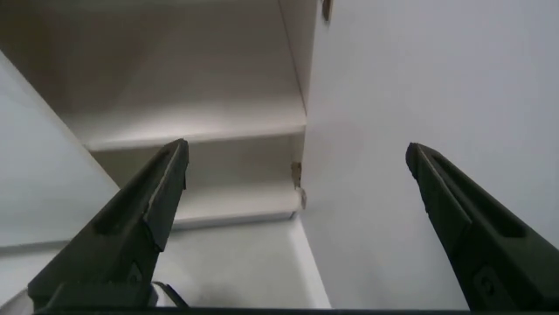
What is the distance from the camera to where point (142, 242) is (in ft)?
0.272

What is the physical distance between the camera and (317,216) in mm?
594

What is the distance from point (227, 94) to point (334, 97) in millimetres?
260

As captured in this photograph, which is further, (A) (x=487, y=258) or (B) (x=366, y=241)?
(B) (x=366, y=241)

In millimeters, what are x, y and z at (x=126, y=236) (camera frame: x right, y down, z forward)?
(-40, 21, 74)

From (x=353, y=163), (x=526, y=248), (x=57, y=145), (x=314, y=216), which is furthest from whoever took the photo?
(x=314, y=216)

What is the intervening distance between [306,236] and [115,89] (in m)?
0.574

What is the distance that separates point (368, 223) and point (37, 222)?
30.43 inches

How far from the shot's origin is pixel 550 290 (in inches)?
2.42

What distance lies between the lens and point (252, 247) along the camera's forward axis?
30.33 inches

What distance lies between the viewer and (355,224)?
39.4 cm

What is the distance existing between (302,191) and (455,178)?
586mm

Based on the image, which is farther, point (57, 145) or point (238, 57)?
point (238, 57)

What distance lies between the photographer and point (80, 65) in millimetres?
585

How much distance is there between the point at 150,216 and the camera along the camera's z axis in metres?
0.086

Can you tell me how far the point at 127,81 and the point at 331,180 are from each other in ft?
1.468

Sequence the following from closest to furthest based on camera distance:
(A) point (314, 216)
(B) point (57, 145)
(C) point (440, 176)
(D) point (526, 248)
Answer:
(D) point (526, 248), (C) point (440, 176), (B) point (57, 145), (A) point (314, 216)

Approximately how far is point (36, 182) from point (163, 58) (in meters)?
0.354

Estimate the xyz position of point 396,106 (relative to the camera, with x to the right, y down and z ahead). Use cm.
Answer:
(10.1, -4.2, 24.2)

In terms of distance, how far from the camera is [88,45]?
614 millimetres

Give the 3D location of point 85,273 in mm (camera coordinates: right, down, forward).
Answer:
(-44, 27, 64)

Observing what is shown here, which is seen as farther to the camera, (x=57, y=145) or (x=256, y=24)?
(x=256, y=24)

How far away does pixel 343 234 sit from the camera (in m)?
0.456
